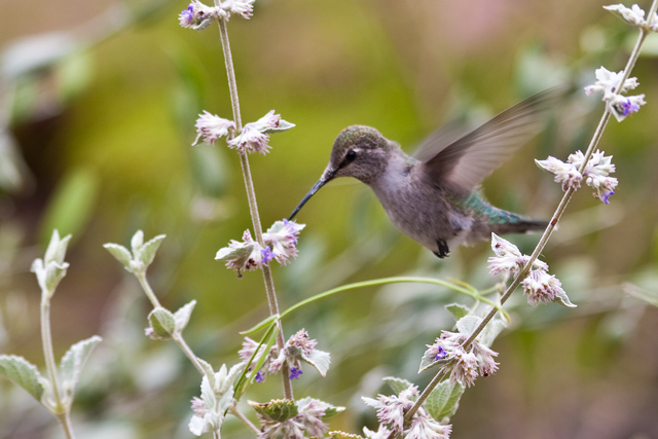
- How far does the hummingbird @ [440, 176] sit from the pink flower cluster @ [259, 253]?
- 14.8 cm.
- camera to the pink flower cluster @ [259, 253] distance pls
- 33.9 cm.
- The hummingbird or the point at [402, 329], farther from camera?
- The point at [402, 329].
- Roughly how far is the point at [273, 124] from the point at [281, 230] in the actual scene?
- 3.3 cm.
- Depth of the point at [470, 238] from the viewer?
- 50.0 cm.
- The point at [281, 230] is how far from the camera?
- 34.8 cm.
